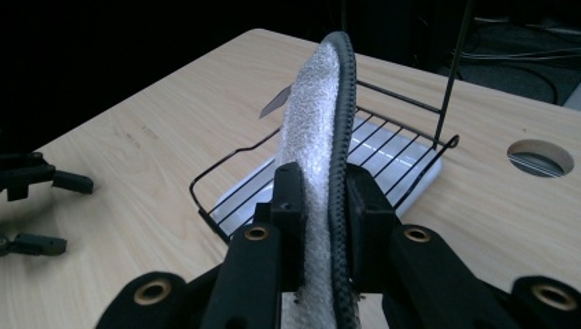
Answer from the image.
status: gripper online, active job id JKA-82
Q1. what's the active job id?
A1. JKA-82

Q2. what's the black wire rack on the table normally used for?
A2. it's normally used for holding things like dishes while they drain.

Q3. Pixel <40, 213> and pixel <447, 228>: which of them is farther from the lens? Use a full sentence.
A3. Of pixel <40, 213> and pixel <447, 228>, the one with the larger depth is pixel <40, 213>.

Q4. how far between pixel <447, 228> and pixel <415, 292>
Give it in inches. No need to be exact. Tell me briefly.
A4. The straight-line distance between pixel <447, 228> and pixel <415, 292> is 9 in.

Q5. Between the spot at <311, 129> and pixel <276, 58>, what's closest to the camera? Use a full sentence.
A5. In the comparison between the spot at <311, 129> and pixel <276, 58>, the closer to the camera is the spot at <311, 129>.

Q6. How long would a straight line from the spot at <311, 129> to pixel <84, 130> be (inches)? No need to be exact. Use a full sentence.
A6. The real-world distance between the spot at <311, 129> and pixel <84, 130> is approximately 20 in.

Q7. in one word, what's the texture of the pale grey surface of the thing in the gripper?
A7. fuzzy

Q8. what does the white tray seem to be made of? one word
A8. plastic

